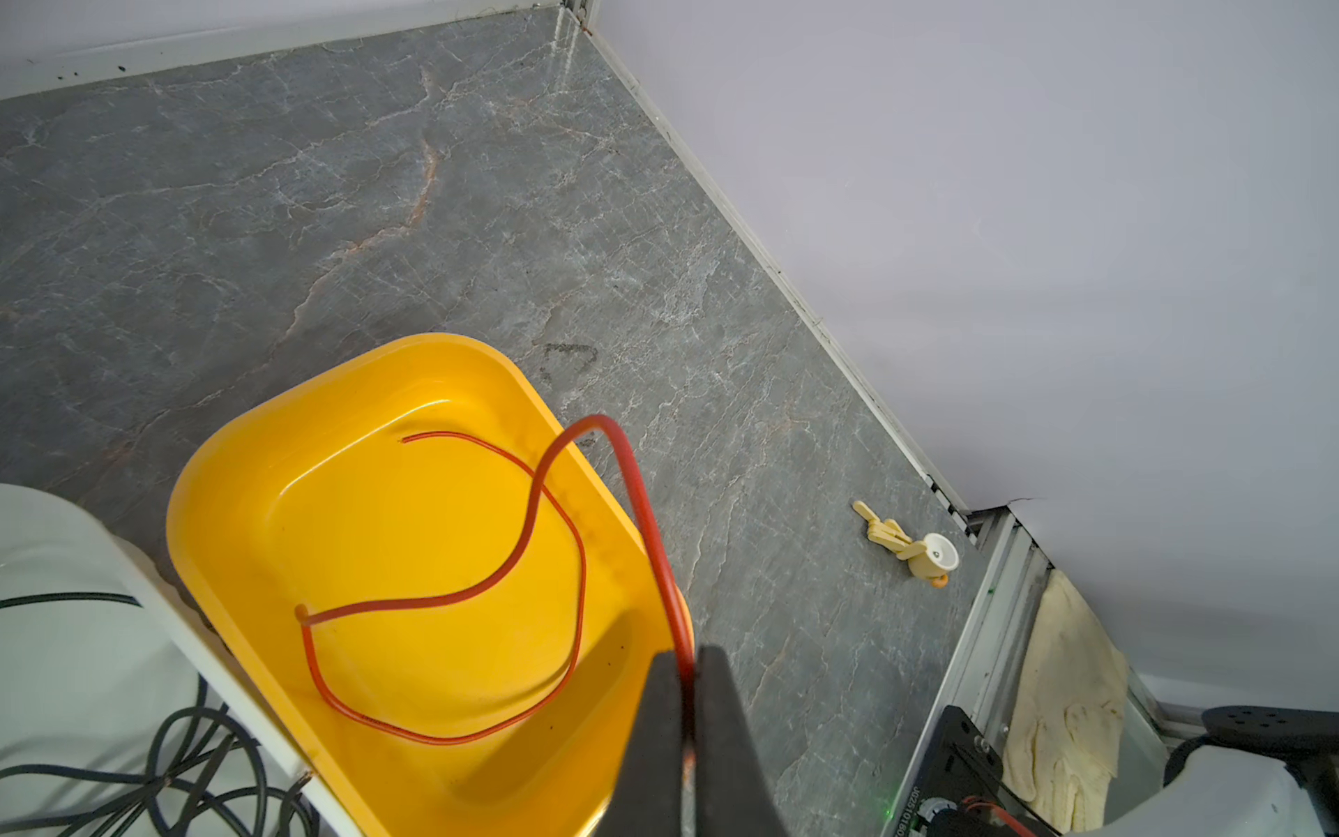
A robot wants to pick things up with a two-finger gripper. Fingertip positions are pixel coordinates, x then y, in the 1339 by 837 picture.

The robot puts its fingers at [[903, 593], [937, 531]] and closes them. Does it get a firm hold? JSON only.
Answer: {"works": true}

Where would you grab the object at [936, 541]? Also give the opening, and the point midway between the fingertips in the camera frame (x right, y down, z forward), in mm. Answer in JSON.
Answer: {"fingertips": [[902, 521], [914, 594]], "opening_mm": 60, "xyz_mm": [210, 124, 432]}

